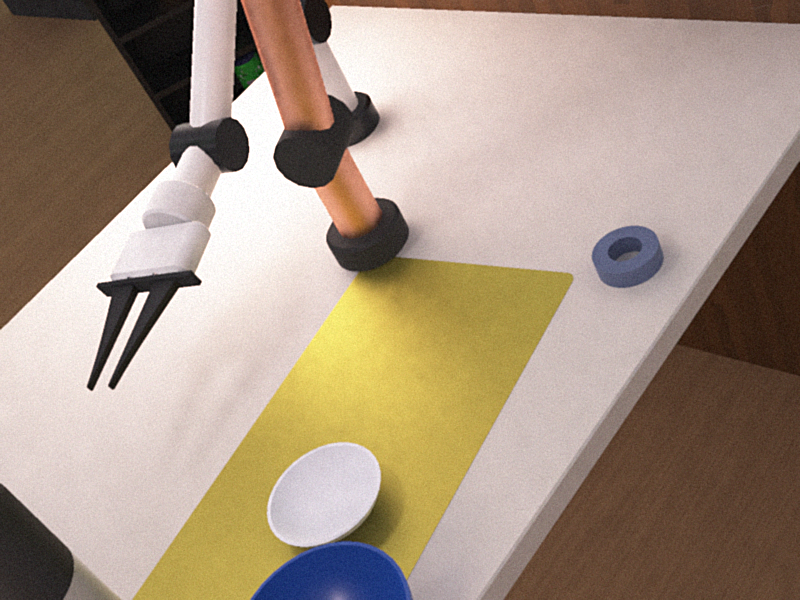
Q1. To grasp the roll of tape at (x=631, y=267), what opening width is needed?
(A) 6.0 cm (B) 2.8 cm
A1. (A) 6.0 cm

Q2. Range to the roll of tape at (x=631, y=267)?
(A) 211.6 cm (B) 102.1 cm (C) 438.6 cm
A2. (B) 102.1 cm

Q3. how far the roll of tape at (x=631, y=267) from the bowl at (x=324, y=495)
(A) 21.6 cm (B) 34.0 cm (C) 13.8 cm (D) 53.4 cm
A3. (B) 34.0 cm

